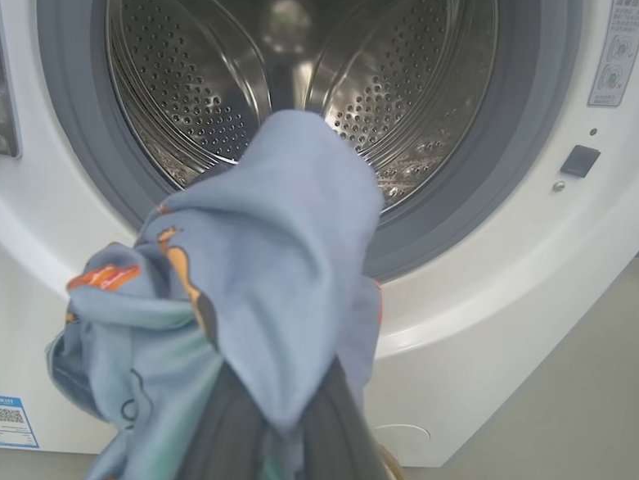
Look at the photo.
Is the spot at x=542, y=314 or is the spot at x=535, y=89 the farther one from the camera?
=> the spot at x=542, y=314
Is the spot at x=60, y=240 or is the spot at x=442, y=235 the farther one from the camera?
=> the spot at x=442, y=235
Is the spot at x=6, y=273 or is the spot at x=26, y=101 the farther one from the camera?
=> the spot at x=6, y=273
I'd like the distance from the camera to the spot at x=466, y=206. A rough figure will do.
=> 31 centimeters
